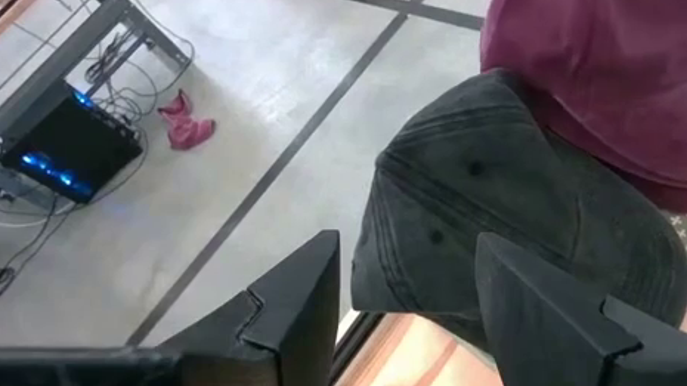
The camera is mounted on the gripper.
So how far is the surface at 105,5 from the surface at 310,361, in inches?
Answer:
Close to 122.3 inches.
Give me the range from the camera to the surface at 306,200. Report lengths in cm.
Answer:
The camera is 194.8 centimeters from the surface at 306,200.
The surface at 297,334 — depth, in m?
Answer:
Estimated at 0.067 meters.
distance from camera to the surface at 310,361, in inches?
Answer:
The surface at 310,361 sits about 3.0 inches away.
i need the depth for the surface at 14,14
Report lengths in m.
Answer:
Roughly 2.393 meters.
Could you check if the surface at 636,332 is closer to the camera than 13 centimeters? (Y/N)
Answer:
Y.
